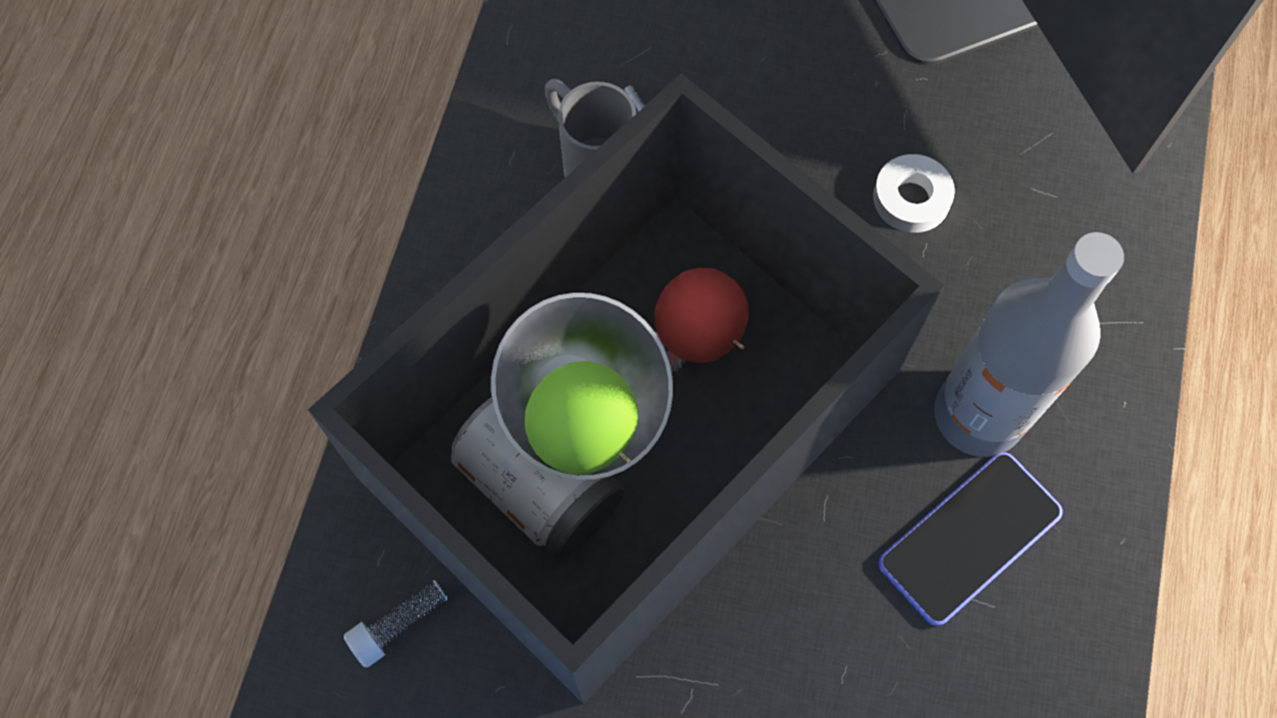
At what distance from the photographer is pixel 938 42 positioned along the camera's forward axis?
1.203 meters

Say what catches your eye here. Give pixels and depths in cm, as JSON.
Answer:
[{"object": "bolt", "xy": [374, 637], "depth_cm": 99.0}, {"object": "phone", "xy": [970, 538], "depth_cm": 103.4}]

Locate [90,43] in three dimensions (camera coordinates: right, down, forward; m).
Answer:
(-0.841, -0.485, 1.996)

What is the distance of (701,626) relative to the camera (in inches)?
40.06

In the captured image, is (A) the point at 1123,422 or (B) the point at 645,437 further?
(A) the point at 1123,422

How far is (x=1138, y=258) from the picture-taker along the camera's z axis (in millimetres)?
1133

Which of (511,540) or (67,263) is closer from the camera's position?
(511,540)

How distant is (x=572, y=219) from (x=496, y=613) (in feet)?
1.005

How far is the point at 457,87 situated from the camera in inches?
47.13

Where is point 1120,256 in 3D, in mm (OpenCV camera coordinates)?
(297, -63, 801)

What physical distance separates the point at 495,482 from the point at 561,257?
7.38 inches

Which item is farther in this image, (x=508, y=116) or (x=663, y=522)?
(x=508, y=116)

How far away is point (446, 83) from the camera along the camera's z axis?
6.461 ft

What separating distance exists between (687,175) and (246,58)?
113.6 cm

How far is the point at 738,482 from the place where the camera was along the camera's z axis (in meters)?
0.884

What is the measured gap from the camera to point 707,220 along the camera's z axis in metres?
1.137

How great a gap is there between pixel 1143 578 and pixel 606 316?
47.5 cm

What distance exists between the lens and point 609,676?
100.0cm
